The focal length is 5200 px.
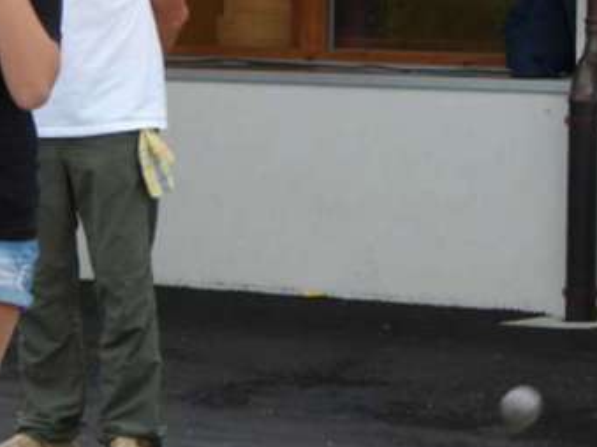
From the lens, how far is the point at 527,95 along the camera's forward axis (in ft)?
68.8

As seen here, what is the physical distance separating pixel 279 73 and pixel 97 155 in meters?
8.43

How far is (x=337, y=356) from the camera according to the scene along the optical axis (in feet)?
62.1

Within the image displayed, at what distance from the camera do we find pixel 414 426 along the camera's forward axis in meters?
16.2

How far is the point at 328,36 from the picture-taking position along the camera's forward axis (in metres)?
22.6

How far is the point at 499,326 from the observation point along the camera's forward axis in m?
20.4

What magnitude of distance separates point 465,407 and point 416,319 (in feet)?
12.1

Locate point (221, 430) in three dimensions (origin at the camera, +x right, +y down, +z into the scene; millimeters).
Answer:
(-238, 634, 15965)

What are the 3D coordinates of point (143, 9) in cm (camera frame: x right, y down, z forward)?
(-41, -57, 1373)

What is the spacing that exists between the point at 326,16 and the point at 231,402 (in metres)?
5.83

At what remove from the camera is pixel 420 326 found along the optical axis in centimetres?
2032

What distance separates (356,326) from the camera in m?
20.3

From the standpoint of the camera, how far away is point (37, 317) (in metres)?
14.0

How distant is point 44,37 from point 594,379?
878 cm

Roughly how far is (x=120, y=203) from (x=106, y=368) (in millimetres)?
519

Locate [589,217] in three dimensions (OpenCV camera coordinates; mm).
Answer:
(1142, -24, 20473)

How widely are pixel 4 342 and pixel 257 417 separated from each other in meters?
6.93

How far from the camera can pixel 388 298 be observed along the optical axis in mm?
21455
